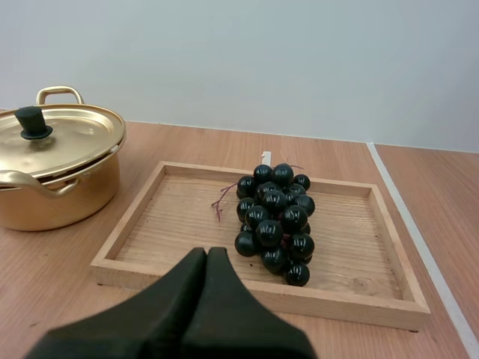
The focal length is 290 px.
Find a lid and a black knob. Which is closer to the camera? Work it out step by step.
Lid: pixel (75, 134), depth ≈ 30.6 cm
Black knob: pixel (28, 116), depth ≈ 27.4 cm
Depths: 27.4 < 30.6
Answer: black knob
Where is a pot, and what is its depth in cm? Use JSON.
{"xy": [60, 147], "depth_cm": 28.0}
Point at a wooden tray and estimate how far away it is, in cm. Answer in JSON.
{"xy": [363, 282], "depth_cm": 24.7}
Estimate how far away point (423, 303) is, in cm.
21.4
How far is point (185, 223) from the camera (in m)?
0.295
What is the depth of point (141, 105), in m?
0.481
